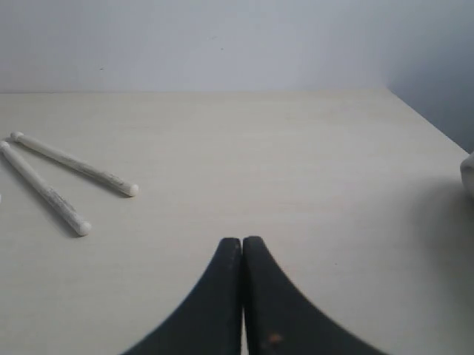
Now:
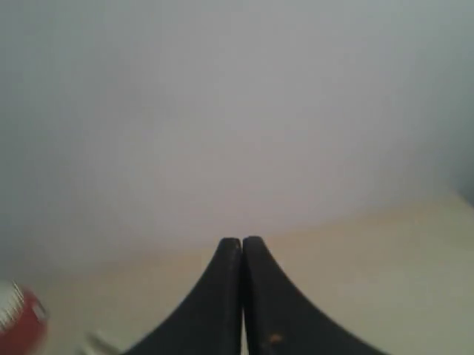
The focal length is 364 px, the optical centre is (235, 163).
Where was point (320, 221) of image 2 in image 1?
[250, 39]
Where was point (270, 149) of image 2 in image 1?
out of view
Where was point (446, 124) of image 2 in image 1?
out of view
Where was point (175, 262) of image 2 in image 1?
[91, 41]
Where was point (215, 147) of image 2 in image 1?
out of view
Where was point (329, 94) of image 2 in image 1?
out of view
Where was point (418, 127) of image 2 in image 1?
out of view
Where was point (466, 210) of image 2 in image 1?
[381, 70]
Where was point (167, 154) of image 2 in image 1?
out of view
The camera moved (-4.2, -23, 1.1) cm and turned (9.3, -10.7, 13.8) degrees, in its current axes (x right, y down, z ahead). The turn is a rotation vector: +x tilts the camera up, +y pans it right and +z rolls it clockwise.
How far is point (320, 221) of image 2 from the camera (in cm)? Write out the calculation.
In image 1: (250, 39)
Lens distortion: small
Corrected for the turn = (250, 39) rotated by (-9.3, 10.7, -13.8) degrees = (294, 92)
Shift in y = 92 - 221 = -129 px
Pixels from centre = 92 - 163 = -71 px
Depth = (focal length * move down - pixels from centre * move ahead) / shift = (364 * (-23) - (-71) * 1.1) / (-129) = (-8372 - (-78.1)) / (-129) = -8293.9 / (-129) = 64.3 cm
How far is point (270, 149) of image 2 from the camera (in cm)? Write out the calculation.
In image 1: out of view, so can't triangulate
Depth by eye ~ 57.5 cm
